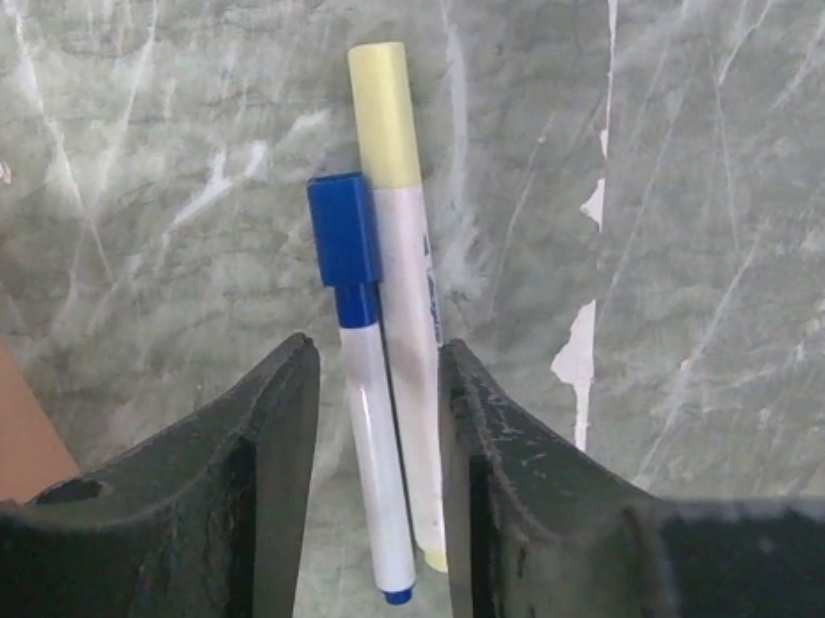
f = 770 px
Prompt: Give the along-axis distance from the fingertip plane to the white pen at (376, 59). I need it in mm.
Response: 52 millimetres

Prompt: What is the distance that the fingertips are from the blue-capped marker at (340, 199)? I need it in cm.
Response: 3.3 centimetres

